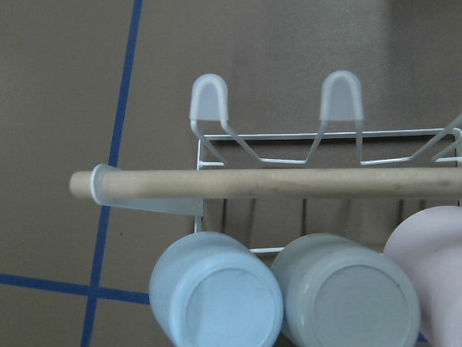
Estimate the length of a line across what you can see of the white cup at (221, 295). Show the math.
Physical size ≈ 5.5 cm
Opposite edges: (174, 343), (258, 259)
Apparent size = √((258 - 174)² + (343 - 259)²) = 119 px
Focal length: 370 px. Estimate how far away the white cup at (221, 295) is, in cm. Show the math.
Depth = focal length × physical size / apparent size = 370 × 5.5 / 119 = 17.1 cm
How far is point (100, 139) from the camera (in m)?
0.377
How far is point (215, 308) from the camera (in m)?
0.176
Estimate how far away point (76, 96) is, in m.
0.389
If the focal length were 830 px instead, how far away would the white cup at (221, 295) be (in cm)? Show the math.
Depth = focal length × physical size / apparent size = 830 × 5.5 / 119 = 38.4 cm
